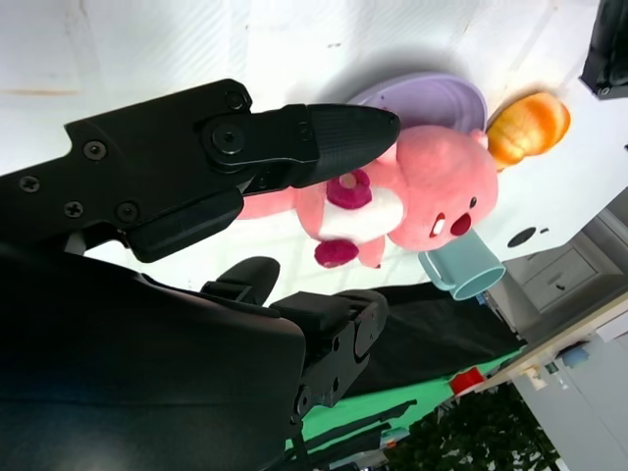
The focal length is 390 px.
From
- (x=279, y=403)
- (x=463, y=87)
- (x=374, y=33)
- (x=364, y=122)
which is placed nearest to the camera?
(x=279, y=403)

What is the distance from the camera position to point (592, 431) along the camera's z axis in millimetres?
2152

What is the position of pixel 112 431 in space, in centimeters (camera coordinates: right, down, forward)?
(-3.0, 2.9, 5.7)

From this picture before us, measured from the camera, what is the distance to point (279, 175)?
0.10 meters

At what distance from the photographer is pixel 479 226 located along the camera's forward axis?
61.1 centimetres

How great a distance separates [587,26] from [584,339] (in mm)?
2264

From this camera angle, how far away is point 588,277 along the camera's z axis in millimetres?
1979

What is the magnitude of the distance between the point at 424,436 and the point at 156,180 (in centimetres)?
488.1

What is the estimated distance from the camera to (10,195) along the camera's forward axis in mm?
64

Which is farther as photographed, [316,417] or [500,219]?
[316,417]

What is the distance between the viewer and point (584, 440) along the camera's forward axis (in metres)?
2.19

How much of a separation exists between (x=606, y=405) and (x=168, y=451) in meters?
2.71

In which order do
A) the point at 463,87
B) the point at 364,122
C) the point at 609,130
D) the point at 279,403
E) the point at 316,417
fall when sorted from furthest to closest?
the point at 316,417
the point at 609,130
the point at 463,87
the point at 364,122
the point at 279,403

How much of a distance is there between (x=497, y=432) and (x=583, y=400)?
2664mm

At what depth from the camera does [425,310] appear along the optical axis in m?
1.07

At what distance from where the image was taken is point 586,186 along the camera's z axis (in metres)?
0.65

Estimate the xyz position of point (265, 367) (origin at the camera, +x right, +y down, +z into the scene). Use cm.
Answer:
(-1.0, 2.6, 7.8)

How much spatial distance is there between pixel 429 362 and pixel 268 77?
0.89 metres

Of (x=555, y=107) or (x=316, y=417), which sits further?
(x=316, y=417)

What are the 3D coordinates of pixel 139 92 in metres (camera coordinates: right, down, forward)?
(-0.118, -0.097, 0.256)

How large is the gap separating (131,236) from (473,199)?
292 millimetres

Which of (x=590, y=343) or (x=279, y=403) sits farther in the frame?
(x=590, y=343)

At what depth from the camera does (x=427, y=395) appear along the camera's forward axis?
1113mm
